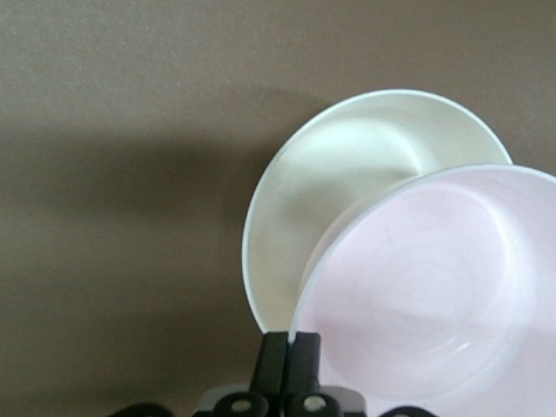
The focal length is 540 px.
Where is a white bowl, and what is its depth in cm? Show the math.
Pixel: (333, 185)
Edges: (242, 265), (459, 105)
Size in the image = sqrt((459 - 242)^2 + (265 - 105)^2) = 270 px
True size ≈ 12.6 cm
Depth = focal length * true size / size in the image = 540 * 12.6 / 270 = 25.2 cm
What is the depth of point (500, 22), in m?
0.263
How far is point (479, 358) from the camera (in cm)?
20.2
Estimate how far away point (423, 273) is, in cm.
19.9
